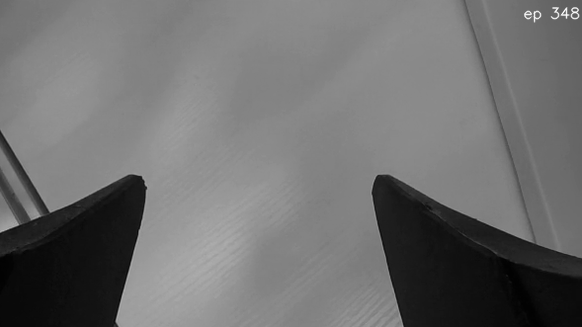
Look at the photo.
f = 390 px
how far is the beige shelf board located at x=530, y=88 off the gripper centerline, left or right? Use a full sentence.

Taken left-right from the claw, the beige shelf board located at x=530, y=88 is located 19.3 centimeters to the right.

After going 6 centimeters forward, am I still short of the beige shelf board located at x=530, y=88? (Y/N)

Y

